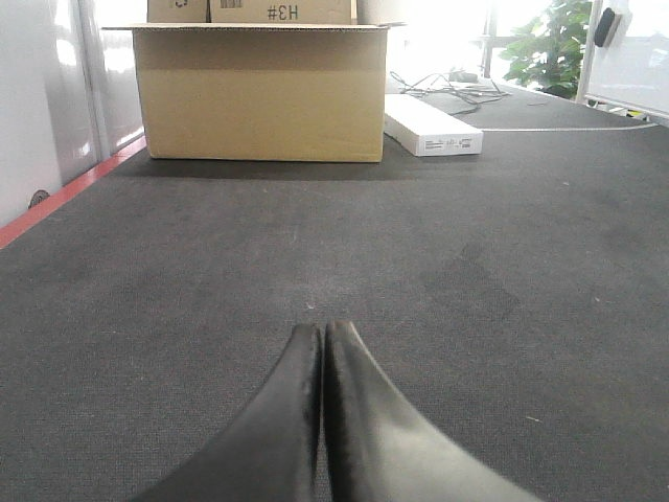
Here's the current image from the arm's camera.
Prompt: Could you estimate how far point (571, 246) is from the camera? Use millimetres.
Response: About 618 millimetres

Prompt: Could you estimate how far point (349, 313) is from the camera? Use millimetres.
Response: About 473 millimetres

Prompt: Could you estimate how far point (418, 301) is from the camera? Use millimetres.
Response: About 494 millimetres

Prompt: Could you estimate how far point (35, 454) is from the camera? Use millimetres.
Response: About 319 millimetres

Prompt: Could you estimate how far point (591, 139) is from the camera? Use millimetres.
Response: About 1184 millimetres

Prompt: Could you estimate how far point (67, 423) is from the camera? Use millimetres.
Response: About 344 millimetres

